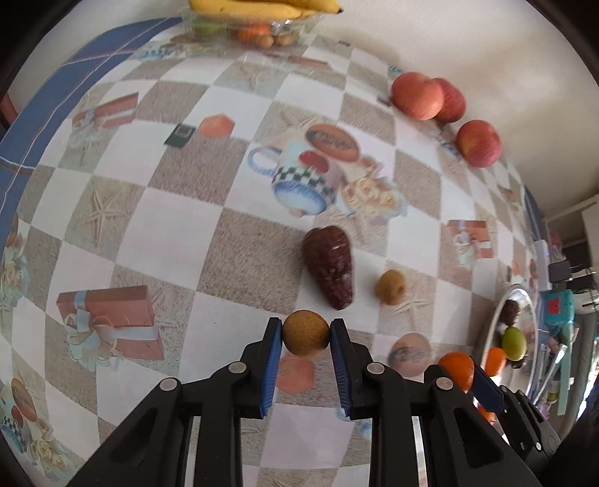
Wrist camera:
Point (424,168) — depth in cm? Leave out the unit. 21.8
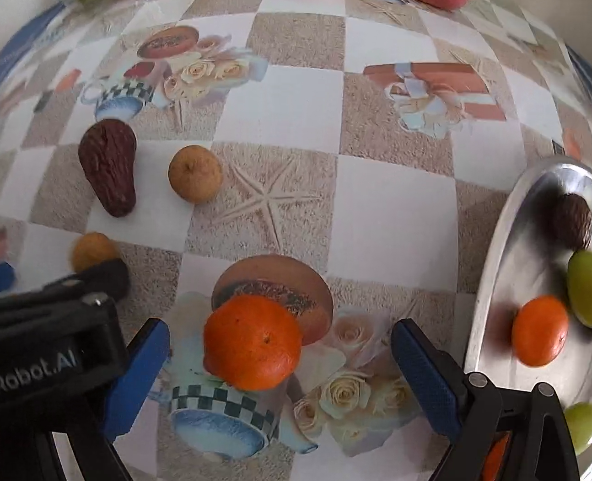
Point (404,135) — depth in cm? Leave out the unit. 14.1
